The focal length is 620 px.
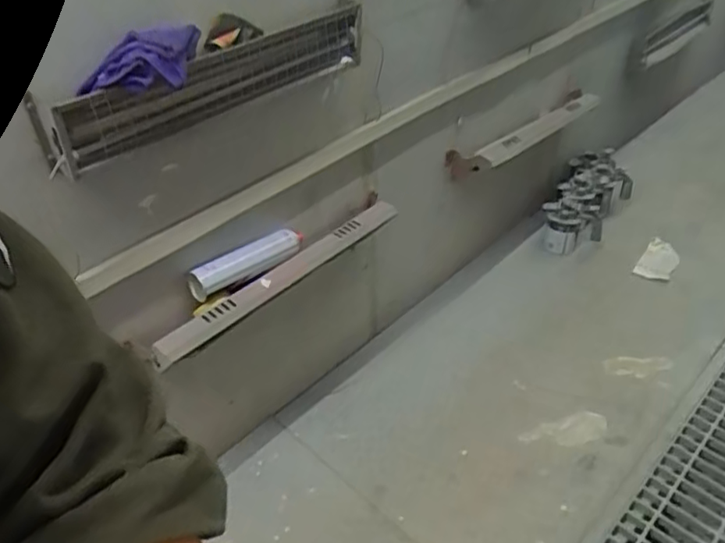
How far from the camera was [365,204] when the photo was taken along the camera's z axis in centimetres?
154.1

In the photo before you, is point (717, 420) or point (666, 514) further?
point (717, 420)

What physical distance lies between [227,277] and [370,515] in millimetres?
640

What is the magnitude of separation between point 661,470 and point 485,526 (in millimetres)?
444

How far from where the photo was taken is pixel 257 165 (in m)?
1.13

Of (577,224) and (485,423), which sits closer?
(485,423)

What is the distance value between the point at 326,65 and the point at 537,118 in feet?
3.38

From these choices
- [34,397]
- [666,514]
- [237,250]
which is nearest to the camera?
[34,397]

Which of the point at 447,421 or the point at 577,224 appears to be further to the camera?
the point at 577,224

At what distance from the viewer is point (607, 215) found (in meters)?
2.10

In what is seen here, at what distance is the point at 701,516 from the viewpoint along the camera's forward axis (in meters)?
1.38

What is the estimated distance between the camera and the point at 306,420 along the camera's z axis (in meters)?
1.60

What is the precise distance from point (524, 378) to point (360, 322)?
46.8 cm

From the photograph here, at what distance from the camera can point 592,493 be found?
1437 mm

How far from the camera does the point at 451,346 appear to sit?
177.9cm

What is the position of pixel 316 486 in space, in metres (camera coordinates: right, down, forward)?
(-0.108, 0.504, 1.447)

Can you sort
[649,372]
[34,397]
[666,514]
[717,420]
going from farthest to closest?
1. [649,372]
2. [717,420]
3. [666,514]
4. [34,397]

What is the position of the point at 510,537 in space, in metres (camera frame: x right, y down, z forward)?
(0.324, 0.582, 1.354)

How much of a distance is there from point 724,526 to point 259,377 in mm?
1110

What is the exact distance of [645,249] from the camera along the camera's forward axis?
6.845ft

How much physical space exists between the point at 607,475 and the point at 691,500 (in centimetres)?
17.8

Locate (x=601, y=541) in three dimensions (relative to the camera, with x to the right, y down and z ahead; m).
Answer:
(0.514, 0.582, 1.337)

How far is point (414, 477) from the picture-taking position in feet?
4.88
